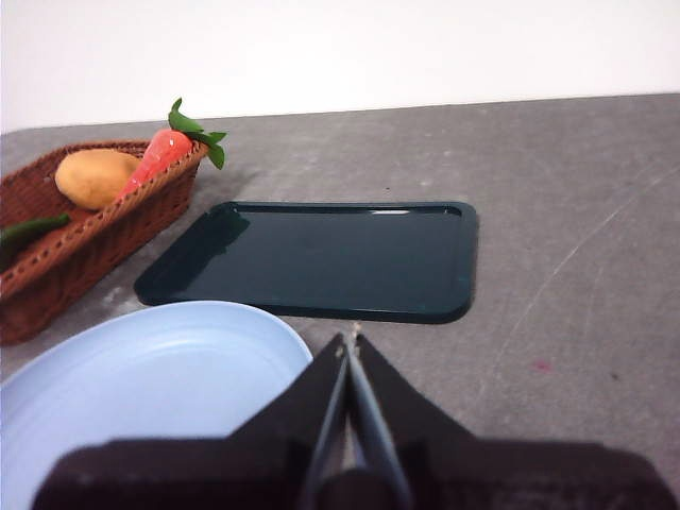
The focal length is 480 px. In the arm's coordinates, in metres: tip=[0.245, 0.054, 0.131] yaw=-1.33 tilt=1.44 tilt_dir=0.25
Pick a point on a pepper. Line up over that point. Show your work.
Pepper: pixel (32, 227)
Spot straight below the gripper: below the picture
Error right in the picture ≈ -0.311 m
Error up in the picture ≈ 0.310 m
Picture right, in the arm's axes = (cos(yaw), sin(yaw)) = (cos(-1.33), sin(-1.33)) = (0.238, -0.971)
Picture up, in the arm's axes = (-sin(yaw), cos(yaw)) = (0.971, 0.238)
Move = error right × picture right + error up × picture up = -0.311 × (0.238, -0.971) + 0.310 × (0.971, 0.238) = (0.227, 0.376) m
Goal = tip + move = (0.245, 0.054) + (0.227, 0.376) = (0.472, 0.430) m
Length of the move = √(0.227² + 0.376²) = 0.439 m
Lined up already (within 0.02 m)? 0.439 ≥ 0.02, so no
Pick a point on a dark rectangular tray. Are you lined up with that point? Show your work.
Dark rectangular tray: pixel (320, 260)
Spot straight below the gripper: below the picture
Error right in the picture ≈ -0.032 m
Error up in the picture ≈ 0.235 m
Picture right, in the arm's axes = (cos(yaw), sin(yaw)) = (cos(-1.33), sin(-1.33)) = (0.238, -0.971)
Picture up, in the arm's axes = (-sin(yaw), cos(yaw)) = (0.971, 0.238)
Move = error right × picture right + error up × picture up = -0.032 × (0.238, -0.971) + 0.235 × (0.971, 0.238) = (0.221, 0.087) m
Goal = tip + move = (0.245, 0.054) + (0.221, 0.087) = (0.466, 0.141) m
Length of the move = √(0.221² + 0.087²) = 0.238 m
Lined up (within 0.02 m)? 0.238 ≥ 0.02, so no
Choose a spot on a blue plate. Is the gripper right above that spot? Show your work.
Blue plate: pixel (139, 372)
Spot straight below the gripper: below the picture
Error right in the picture ≈ -0.148 m
Error up in the picture ≈ 0.133 m
Picture right, in the arm's axes = (cos(yaw), sin(yaw)) = (cos(-1.33), sin(-1.33)) = (0.238, -0.971)
Picture up, in the arm's axes = (-sin(yaw), cos(yaw)) = (0.971, 0.238)
Move = error right × picture right + error up × picture up = -0.148 × (0.238, -0.971) + 0.133 × (0.971, 0.238) = (0.094, 0.175) m
Goal = tip + move = (0.245, 0.054) + (0.094, 0.175) = (0.339, 0.229) m
Length of the move = √(0.094² + 0.175²) = 0.199 m
Lined up (within 0.02 m)? 0.199 ≥ 0.02, so no
